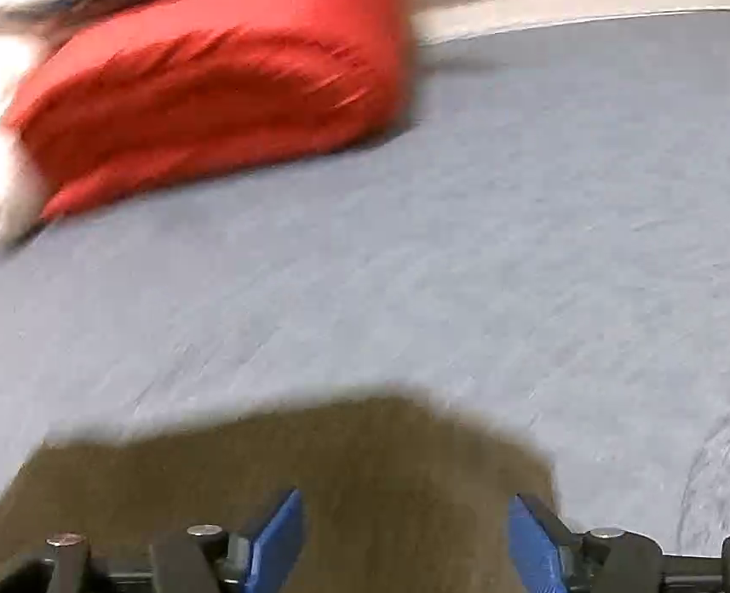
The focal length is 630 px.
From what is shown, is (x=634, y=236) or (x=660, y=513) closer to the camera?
(x=660, y=513)

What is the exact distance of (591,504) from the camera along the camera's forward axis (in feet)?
0.91

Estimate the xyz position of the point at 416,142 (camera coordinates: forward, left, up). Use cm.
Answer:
(74.6, -6.0, 18.4)

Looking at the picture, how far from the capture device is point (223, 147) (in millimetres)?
828

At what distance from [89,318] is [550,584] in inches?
24.22

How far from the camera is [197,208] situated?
2.551 feet

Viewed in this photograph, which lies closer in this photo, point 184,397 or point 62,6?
point 184,397

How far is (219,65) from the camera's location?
72.8cm

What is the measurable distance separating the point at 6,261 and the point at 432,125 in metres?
0.67

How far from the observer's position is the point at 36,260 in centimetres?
83.3

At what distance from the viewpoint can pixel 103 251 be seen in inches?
30.12

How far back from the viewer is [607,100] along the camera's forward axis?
0.72 meters

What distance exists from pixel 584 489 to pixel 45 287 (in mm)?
682

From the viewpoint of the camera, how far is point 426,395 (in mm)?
381

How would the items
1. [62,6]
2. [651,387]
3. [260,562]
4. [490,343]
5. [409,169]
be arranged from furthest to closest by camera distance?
[62,6], [409,169], [490,343], [651,387], [260,562]

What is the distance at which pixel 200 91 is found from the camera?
76.7 centimetres

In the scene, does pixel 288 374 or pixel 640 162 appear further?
pixel 640 162

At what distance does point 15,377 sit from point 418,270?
1.330ft

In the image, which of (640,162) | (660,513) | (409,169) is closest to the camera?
(660,513)

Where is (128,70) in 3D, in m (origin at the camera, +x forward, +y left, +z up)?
(0.746, 0.305, 0.294)

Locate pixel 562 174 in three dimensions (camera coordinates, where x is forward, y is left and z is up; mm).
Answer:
(579, -185, 118)

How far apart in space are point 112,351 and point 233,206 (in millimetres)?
261

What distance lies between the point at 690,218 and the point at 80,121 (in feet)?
2.51
